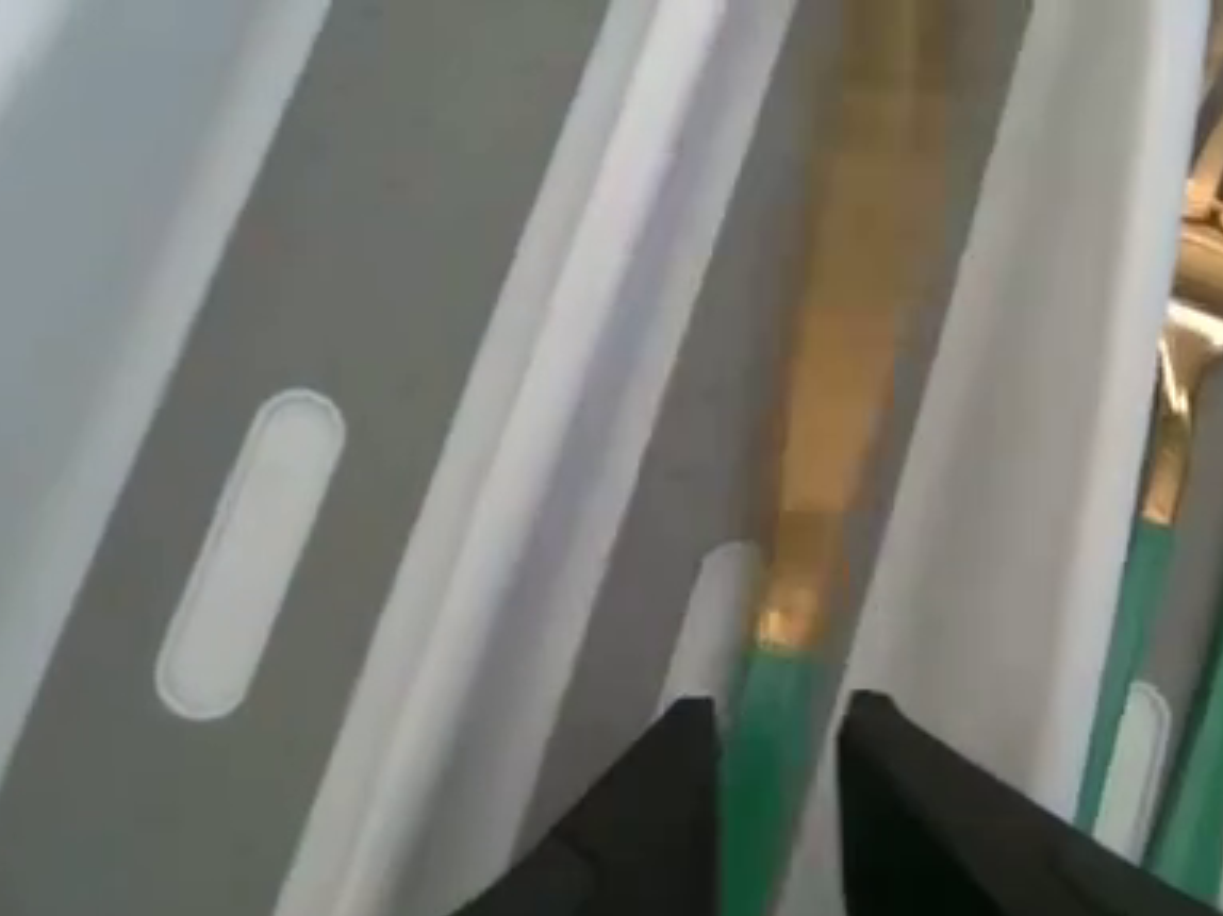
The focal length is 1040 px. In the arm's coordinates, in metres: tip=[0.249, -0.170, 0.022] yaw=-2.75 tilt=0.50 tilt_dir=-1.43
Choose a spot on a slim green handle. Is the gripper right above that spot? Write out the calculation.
Slim green handle: at (748, 860)
Where the gripper would land: (739, 745)
Offset right in the image ≈ -0.003 m
Offset up in the image ≈ -0.011 m
Image right, in the arm's axes = (cos(yaw), sin(yaw)) = (cos(-2.75), sin(-2.75)) = (-0.924, -0.382)
Image up, in the arm's axes = (-sin(yaw), cos(yaw)) = (0.382, -0.924)
Move = offset right · image right + offset up · image up = -0.003 · (-0.924, -0.382) + (-0.011) · (0.382, -0.924) = (-0.001, 0.011) m
Goal = tip + move = (0.249, -0.170) + (-0.001, 0.011) = (0.248, -0.159) m
Length of the move = √((-0.001)² + 0.011²) = 0.011 m
Lined up (within 0.02 m)? 0.011 < 0.02, so yes
